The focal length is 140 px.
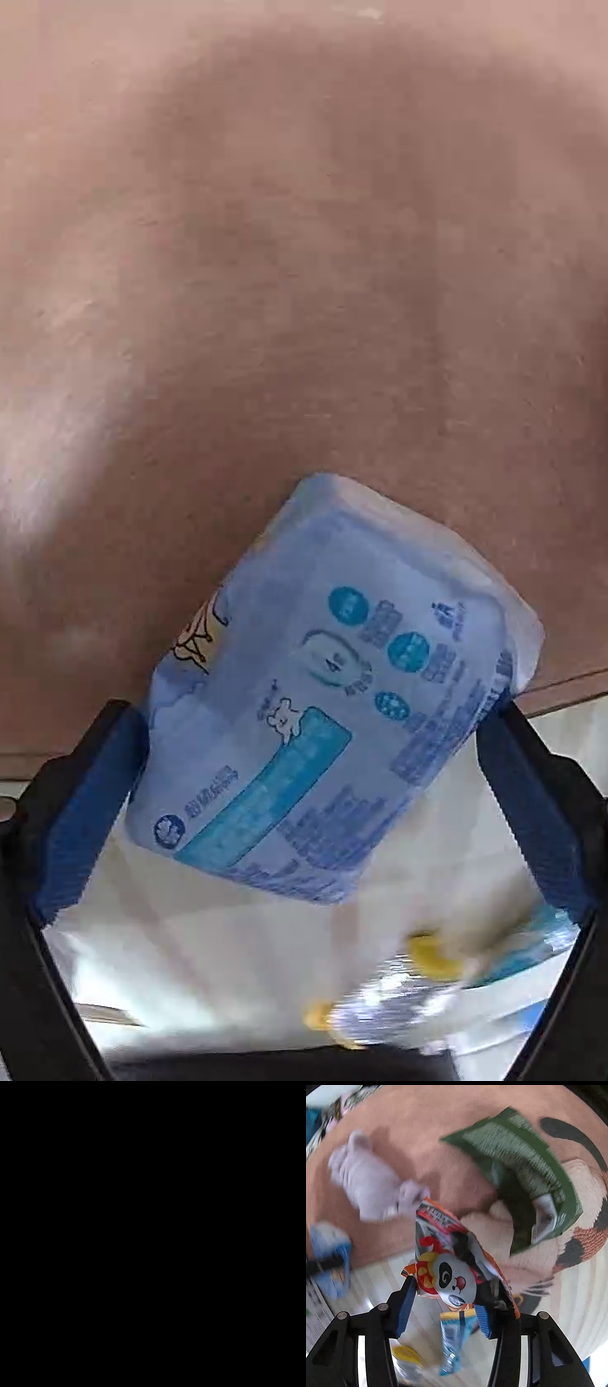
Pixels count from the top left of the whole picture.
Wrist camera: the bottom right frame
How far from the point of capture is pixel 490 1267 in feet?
0.234

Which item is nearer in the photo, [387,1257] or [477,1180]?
[477,1180]

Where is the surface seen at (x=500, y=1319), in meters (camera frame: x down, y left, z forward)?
(0.047, -0.026, 0.069)

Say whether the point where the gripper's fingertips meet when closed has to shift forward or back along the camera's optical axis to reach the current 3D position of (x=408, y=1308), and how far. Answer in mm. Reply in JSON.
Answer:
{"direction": "back", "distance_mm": 45}

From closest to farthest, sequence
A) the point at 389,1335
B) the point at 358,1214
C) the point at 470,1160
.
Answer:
the point at 389,1335 < the point at 470,1160 < the point at 358,1214

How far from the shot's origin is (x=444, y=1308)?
13.4 cm

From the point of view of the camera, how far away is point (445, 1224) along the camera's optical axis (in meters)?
0.077

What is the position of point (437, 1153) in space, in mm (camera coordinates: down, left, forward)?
(-70, 15, 106)

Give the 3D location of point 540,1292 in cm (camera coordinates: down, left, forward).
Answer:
(5.3, -8.4, 11.6)

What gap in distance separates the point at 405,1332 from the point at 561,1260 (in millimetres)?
205

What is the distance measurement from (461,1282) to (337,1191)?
178mm

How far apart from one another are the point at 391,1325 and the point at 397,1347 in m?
0.168

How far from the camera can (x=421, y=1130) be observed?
4.02 inches

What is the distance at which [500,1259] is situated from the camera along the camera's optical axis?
0.116 metres

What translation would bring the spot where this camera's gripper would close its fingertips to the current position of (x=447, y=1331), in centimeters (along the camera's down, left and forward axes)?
(5.3, -0.5, -0.6)

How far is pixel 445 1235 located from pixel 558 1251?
0.104 m

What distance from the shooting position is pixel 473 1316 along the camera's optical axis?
0.121 metres

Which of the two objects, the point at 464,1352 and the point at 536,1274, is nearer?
the point at 536,1274

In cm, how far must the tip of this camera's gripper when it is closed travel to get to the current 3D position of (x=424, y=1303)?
3.6

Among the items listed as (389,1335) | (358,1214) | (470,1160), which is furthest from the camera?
(358,1214)

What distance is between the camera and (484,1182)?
4.20 inches

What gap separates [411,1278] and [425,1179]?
0.080 metres

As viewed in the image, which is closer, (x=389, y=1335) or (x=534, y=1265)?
(x=389, y=1335)

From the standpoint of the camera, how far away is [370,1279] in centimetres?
14.2

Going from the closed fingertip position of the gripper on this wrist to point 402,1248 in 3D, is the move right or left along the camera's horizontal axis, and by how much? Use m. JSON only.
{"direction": "left", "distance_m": 0.039}

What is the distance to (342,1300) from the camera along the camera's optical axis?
164 mm

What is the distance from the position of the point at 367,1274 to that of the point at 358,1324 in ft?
0.323
